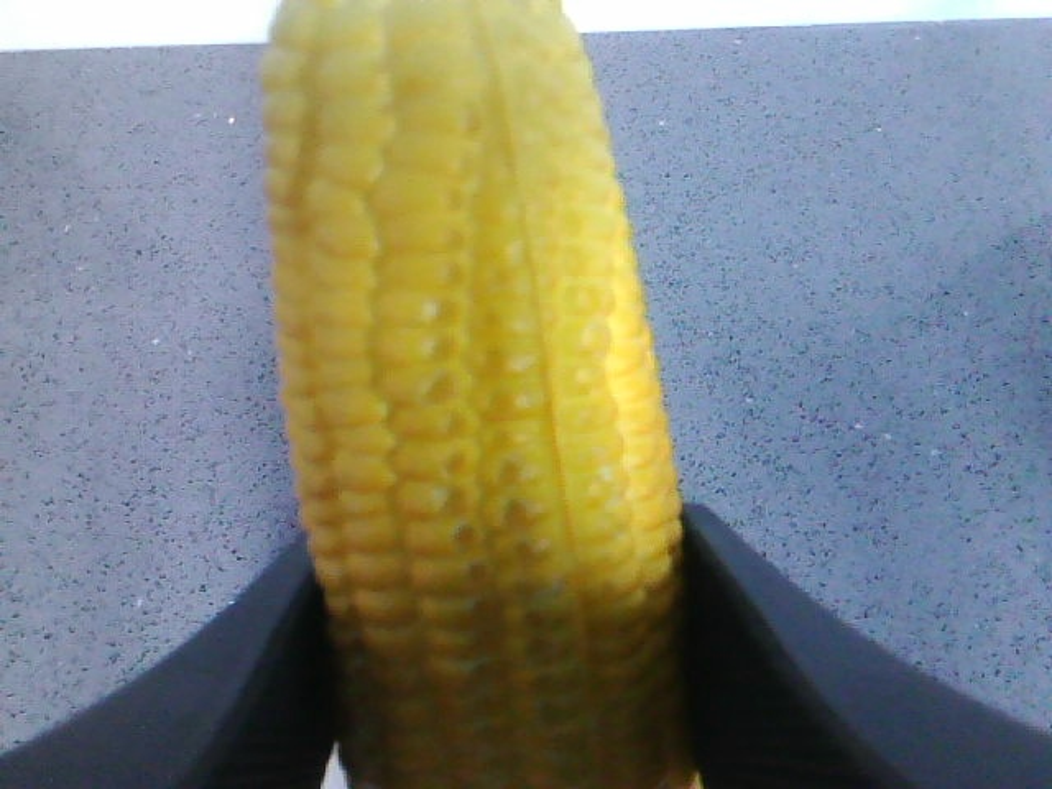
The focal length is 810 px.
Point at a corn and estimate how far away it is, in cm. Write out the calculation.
Position in the image: (477, 423)
Endpoints: (288, 425), (654, 366)
Size in the image = sqrt((654 - 288)^2 + (425 - 366)^2) = 371 px
Real size ≈ 4.4 cm
Depth = focal length * real size / size in the image = 810 * 4.4 / 371 = 9.6 cm
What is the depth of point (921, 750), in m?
0.064
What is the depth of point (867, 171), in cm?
46.2
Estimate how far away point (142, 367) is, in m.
0.395
